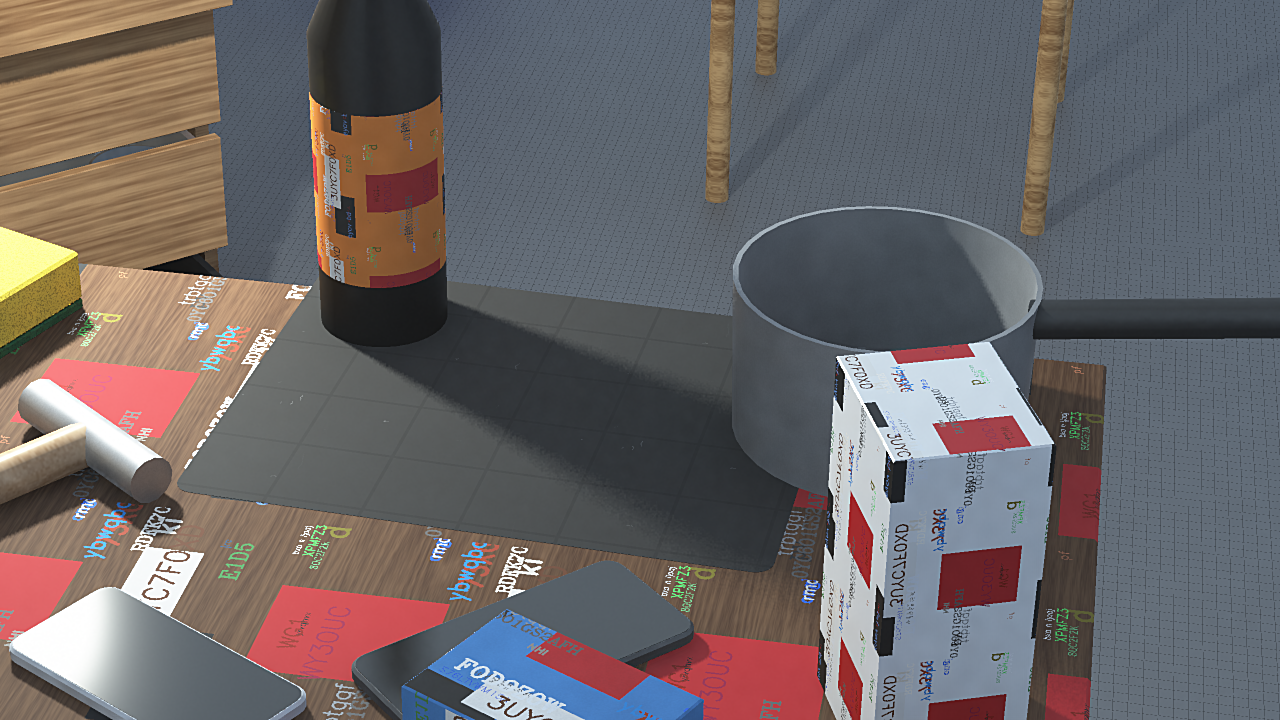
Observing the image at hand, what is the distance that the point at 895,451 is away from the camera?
45.62 inches

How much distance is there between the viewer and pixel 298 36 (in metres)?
3.65

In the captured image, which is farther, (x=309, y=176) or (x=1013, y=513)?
(x=309, y=176)

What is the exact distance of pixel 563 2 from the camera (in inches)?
148.33

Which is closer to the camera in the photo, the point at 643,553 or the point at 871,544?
the point at 871,544

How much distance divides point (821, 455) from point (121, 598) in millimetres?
377

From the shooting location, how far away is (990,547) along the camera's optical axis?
1.19m

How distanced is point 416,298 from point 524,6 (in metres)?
2.22

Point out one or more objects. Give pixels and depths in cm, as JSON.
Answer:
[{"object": "pot", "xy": [907, 305], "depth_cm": 157.4}, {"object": "hammer", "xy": [77, 448], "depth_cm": 145.4}]

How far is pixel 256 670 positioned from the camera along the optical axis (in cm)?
130.5

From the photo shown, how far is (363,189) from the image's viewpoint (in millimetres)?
1539

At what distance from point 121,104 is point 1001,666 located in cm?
162.1

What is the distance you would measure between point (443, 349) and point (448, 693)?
0.57 metres

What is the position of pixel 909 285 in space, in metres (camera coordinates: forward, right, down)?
(1.568, 0.157, -0.043)

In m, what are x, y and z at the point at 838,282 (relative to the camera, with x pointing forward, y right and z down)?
(1.568, 0.116, -0.045)

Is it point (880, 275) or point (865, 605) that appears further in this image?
point (880, 275)

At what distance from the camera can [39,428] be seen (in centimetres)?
149.0

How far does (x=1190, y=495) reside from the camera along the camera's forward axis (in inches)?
106.46
